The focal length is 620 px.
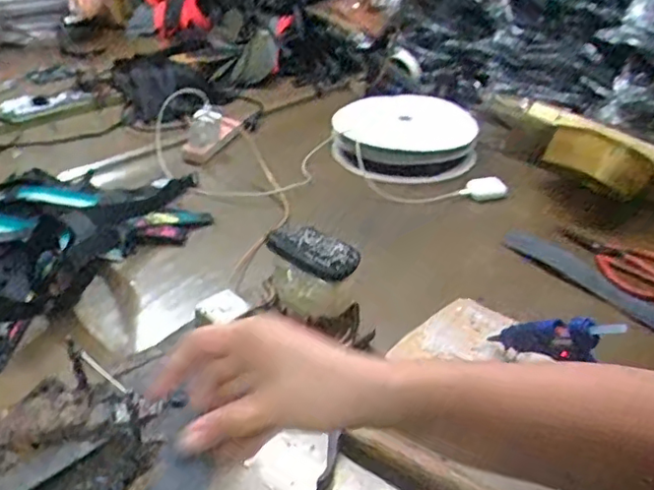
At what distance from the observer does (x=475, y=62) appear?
1.174 m

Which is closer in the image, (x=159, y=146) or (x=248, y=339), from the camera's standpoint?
(x=248, y=339)

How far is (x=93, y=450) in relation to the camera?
493 mm

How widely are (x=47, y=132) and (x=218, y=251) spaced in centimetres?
52.6

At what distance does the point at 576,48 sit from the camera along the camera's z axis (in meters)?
1.038

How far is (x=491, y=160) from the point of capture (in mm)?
988

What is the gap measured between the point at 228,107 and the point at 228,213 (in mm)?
554

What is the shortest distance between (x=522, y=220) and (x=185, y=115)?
644 mm

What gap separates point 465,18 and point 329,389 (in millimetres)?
997

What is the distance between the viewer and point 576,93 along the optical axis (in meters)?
1.071

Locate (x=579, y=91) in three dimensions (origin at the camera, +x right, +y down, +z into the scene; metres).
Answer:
(0.436, -0.264, 1.064)

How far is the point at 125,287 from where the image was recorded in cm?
77.8

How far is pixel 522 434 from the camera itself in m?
0.374

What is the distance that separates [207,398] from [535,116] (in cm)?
82.9

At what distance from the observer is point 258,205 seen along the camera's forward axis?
924 millimetres

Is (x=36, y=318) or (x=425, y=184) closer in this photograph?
(x=36, y=318)

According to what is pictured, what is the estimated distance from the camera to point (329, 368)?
0.350 metres

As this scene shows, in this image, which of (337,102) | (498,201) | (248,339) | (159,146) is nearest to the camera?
(248,339)

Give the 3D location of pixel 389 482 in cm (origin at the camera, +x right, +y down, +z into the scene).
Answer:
(5.5, 20.9, 54.1)

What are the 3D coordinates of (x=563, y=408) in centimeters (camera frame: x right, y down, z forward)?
(14.2, 9.9, 37.0)

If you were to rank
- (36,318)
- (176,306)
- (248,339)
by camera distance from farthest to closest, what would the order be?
1. (176,306)
2. (36,318)
3. (248,339)

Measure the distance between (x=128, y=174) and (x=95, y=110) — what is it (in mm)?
308

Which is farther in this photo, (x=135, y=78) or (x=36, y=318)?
(x=135, y=78)
